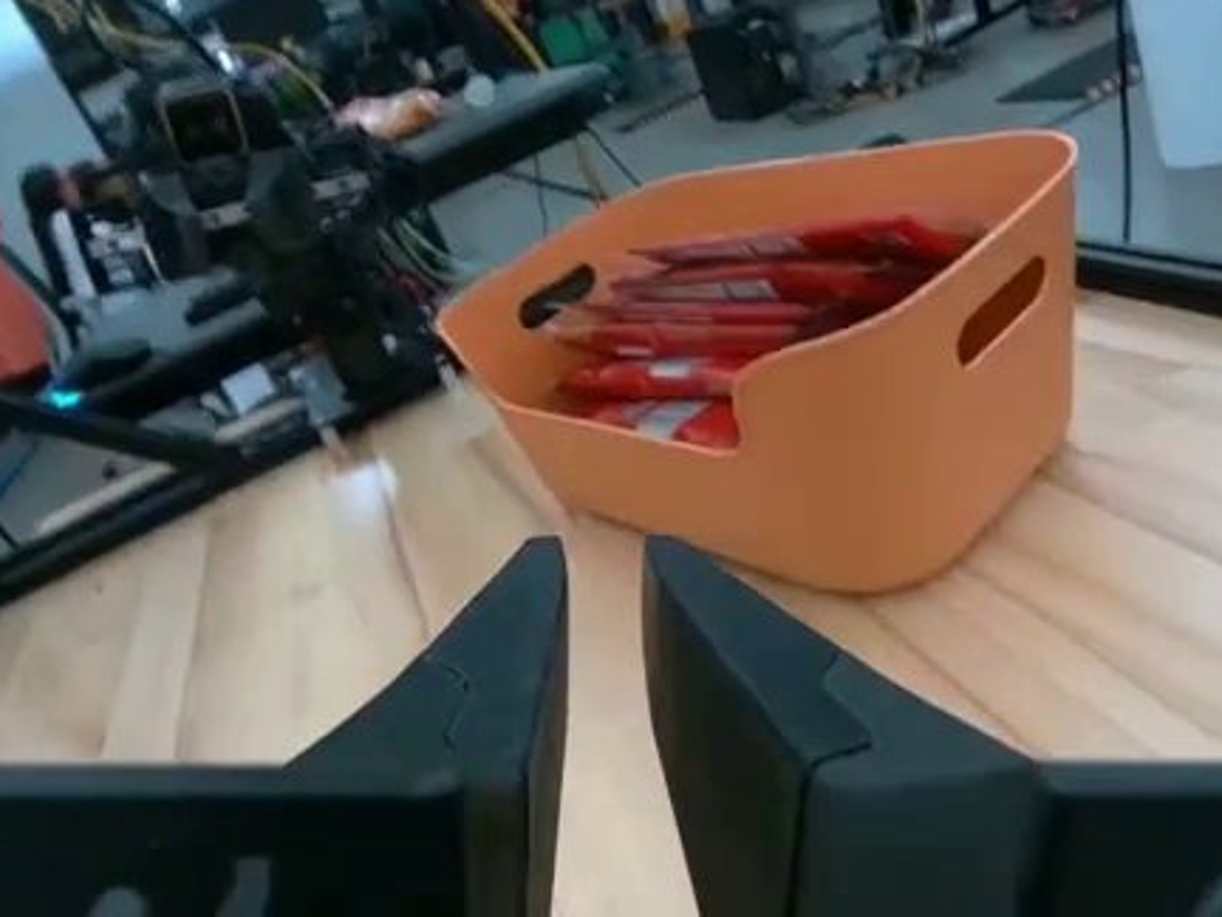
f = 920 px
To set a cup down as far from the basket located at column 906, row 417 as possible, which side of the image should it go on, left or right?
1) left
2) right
1
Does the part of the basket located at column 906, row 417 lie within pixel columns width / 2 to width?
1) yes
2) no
1
